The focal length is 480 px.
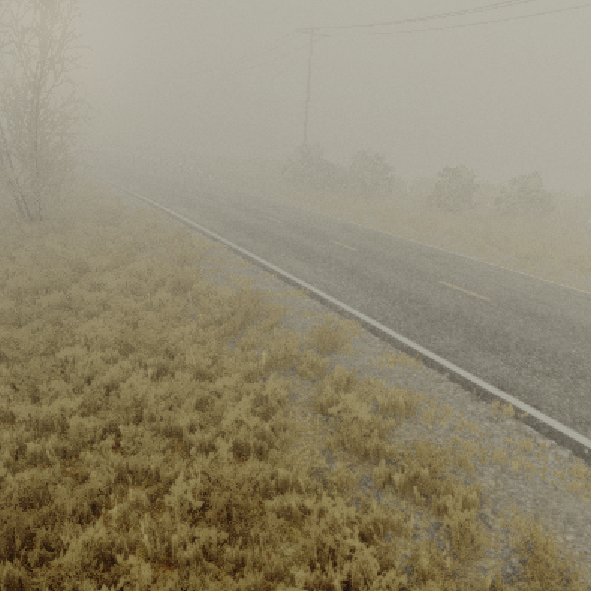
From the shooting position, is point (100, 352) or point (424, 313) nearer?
point (100, 352)

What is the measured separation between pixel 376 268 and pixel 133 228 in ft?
33.4

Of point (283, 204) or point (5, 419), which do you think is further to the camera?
point (283, 204)

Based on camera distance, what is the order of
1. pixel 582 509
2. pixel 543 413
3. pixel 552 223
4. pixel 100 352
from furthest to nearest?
pixel 552 223, pixel 100 352, pixel 543 413, pixel 582 509

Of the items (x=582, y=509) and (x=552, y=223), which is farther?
(x=552, y=223)

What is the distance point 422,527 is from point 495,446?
2.16m

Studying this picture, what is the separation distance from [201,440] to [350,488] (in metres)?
2.26

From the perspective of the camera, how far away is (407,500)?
6505 mm

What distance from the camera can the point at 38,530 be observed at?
575 centimetres

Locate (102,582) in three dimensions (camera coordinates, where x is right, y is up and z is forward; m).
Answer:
(-1.96, -2.87, 5.29)

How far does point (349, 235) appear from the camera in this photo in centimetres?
2014

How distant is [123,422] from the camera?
777cm

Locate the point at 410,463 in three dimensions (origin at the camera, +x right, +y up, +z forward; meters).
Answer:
(1.52, -2.16, 6.61)

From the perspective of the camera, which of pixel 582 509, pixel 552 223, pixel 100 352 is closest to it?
pixel 582 509

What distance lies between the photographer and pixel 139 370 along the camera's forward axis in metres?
9.02

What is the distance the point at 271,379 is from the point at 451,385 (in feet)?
11.2

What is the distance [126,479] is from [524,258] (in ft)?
52.7

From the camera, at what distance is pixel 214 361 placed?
9961 mm

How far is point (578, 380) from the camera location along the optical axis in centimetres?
904

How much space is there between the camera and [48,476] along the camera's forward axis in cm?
660

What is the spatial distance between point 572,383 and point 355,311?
494cm

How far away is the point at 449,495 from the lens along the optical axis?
6134 millimetres

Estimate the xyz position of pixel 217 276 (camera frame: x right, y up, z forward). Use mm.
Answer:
(-2449, 689, 15170)
